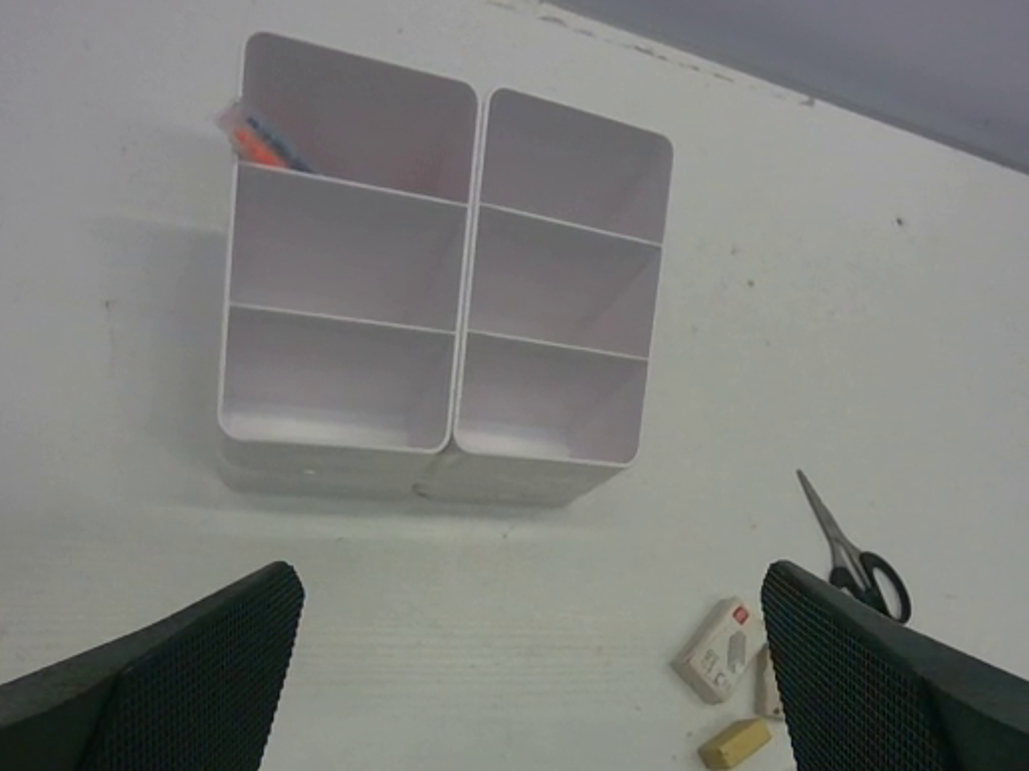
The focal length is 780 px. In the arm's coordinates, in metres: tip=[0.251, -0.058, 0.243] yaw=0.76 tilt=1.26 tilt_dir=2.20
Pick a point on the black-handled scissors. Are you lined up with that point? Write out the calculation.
Black-handled scissors: at (856, 566)
Spot straight below the gripper: (345, 721)
Gap right in the picture ≈ 0.308 m
Gap up in the picture ≈ 0.105 m
Picture right, in the arm's axes = (cos(yaw), sin(yaw)) = (cos(0.76), sin(0.76)) = (0.725, 0.689)
Picture up, in the arm's axes = (-sin(yaw), cos(yaw)) = (-0.689, 0.725)
Move = gap right × picture right + gap up × picture up = 0.308 × (0.725, 0.689) + 0.105 × (-0.689, 0.725) = (0.151, 0.288) m
Goal = tip + move = (0.251, -0.058) + (0.151, 0.288) = (0.402, 0.230) m
Distance to move = √(0.151² + 0.288²) = 0.325 m
Lined up (within 0.02 m)? 0.325 ≥ 0.02, so no
